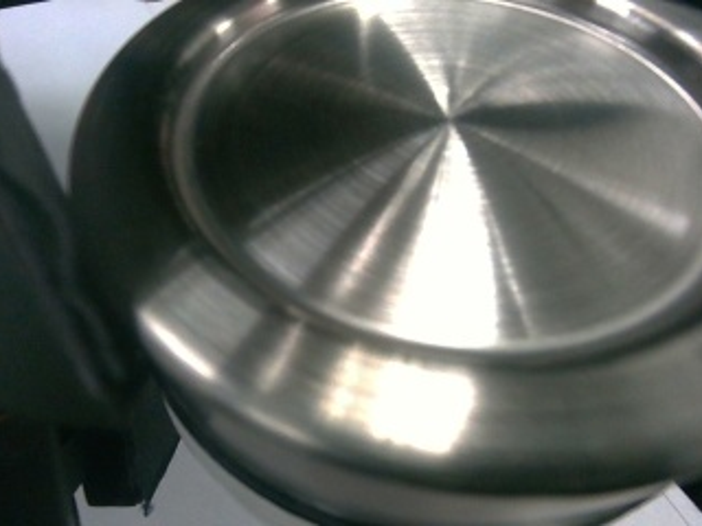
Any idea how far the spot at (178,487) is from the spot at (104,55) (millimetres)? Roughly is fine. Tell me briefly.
Measured in 3D, the distance from the spot at (178,487) to the spot at (104,55) is 290 mm.
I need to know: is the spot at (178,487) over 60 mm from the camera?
yep
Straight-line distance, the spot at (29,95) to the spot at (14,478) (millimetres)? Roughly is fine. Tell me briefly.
The real-world distance between the spot at (29,95) and the spot at (14,478) is approximately 314 mm.
